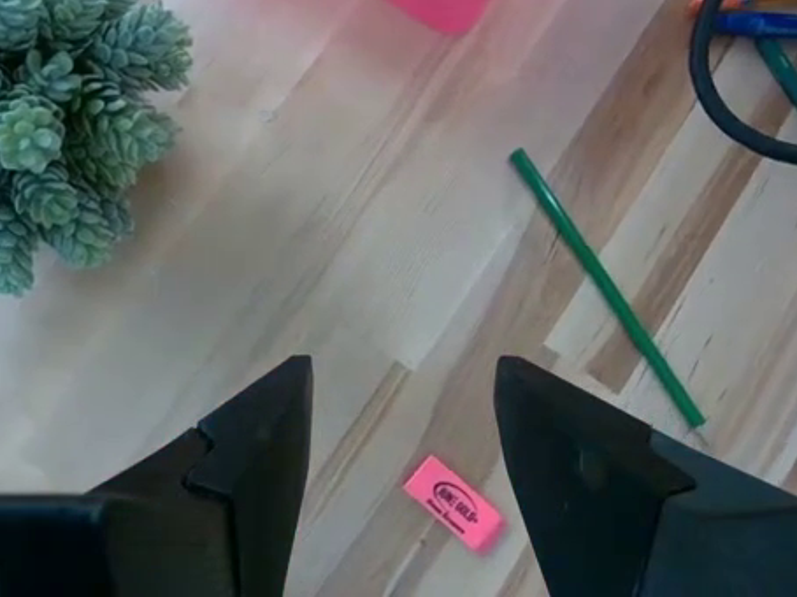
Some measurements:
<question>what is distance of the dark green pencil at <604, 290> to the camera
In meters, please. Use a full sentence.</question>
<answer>The depth of the dark green pencil at <604, 290> is 0.282 meters.</answer>
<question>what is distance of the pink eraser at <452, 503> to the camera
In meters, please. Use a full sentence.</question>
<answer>The depth of the pink eraser at <452, 503> is 0.266 meters.</answer>
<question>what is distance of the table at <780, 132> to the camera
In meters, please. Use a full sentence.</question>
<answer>The depth of the table at <780, 132> is 0.297 meters.</answer>
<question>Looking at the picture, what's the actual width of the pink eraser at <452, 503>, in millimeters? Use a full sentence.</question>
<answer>The estimated width of the pink eraser at <452, 503> is 21 millimeters.</answer>
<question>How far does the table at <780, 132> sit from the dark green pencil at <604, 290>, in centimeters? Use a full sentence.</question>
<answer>As the crow flies, the dark green pencil at <604, 290> to the table at <780, 132> is 13.1 centimeters.</answer>
